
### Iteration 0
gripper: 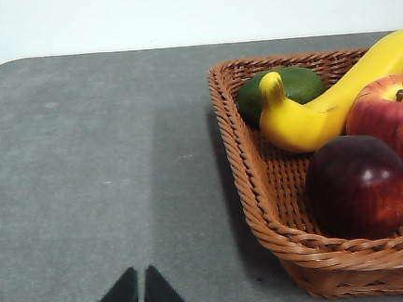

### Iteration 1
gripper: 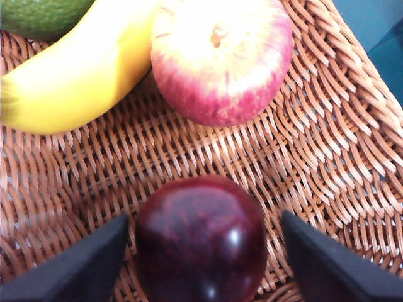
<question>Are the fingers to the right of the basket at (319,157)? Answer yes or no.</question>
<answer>No.</answer>
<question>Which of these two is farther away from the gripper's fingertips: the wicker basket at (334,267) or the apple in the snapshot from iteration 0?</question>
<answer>The apple.</answer>
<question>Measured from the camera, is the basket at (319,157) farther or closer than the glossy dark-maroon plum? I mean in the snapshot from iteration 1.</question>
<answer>Farther.</answer>
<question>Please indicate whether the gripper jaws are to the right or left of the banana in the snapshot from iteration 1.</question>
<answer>Right.</answer>
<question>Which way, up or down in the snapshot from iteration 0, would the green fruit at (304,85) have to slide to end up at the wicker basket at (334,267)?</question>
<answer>Down.</answer>
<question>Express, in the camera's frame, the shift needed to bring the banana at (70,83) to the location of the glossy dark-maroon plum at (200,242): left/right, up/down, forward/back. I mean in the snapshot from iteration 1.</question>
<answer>5.8 centimetres to the right / 6.3 centimetres down / 2.4 centimetres back.</answer>
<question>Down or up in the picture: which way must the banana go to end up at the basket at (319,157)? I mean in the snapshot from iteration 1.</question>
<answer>Down.</answer>
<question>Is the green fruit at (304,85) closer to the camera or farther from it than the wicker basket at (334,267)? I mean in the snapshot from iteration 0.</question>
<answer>Farther.</answer>
